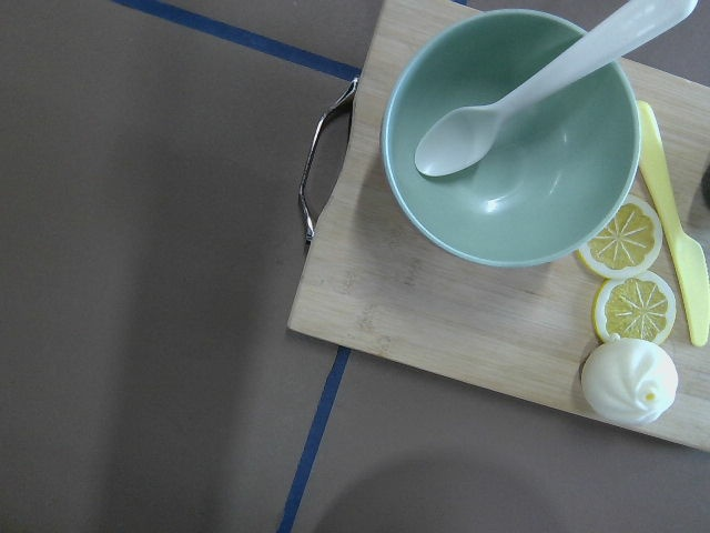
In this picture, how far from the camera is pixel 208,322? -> 356 mm
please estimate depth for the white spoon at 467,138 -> 307 mm
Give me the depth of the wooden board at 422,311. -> 352 mm
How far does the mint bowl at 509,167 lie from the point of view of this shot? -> 326 mm
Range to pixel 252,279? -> 355 mm
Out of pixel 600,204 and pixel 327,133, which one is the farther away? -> pixel 327,133
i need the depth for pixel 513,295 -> 353 mm
